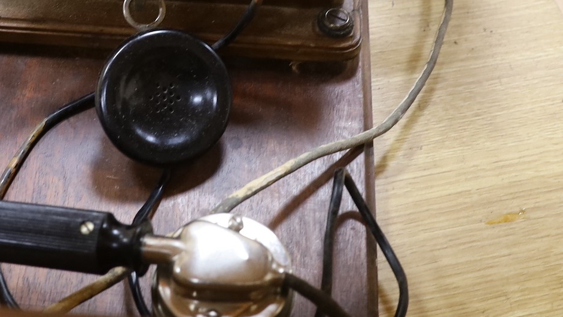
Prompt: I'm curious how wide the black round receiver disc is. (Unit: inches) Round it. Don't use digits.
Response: Three inches.

